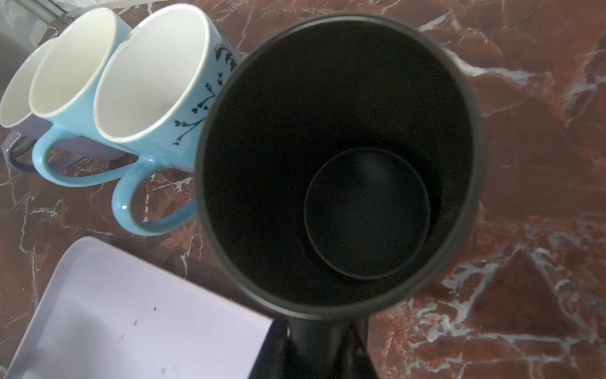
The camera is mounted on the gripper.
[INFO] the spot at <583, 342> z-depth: 13.5 cm.
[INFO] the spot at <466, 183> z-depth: 7.2 cm.
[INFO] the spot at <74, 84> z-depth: 21.7 cm.
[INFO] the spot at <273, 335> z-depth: 7.5 cm.
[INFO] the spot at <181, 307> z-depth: 22.5 cm.
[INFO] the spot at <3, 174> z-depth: 41.1 cm.
